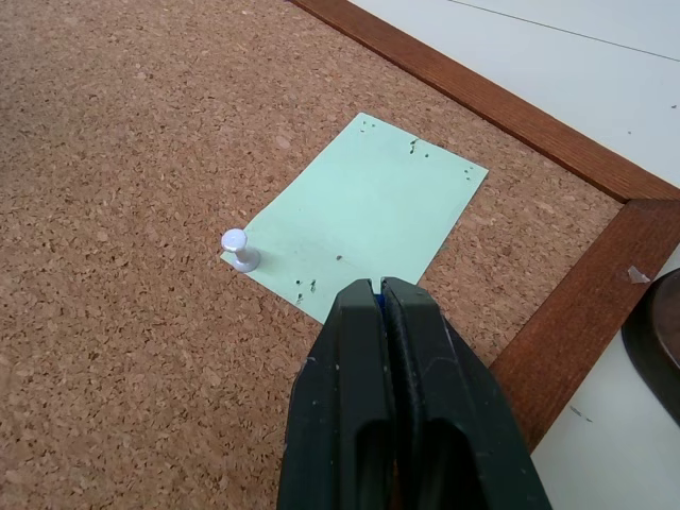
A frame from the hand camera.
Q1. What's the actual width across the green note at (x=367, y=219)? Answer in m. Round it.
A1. 0.05

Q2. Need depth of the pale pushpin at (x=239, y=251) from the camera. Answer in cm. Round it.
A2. 11

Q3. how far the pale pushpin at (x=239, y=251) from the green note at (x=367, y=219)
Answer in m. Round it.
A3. 0.04

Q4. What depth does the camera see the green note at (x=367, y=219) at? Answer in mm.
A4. 124

